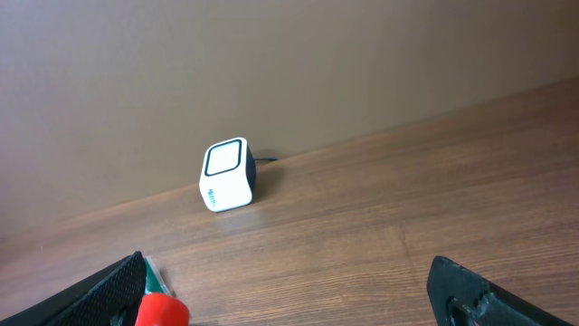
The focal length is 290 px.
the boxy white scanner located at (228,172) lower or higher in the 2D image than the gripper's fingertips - higher
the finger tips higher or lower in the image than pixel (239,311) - higher
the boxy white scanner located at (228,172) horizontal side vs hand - left
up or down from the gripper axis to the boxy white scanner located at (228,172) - down
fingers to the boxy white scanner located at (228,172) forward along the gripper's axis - 382 millimeters
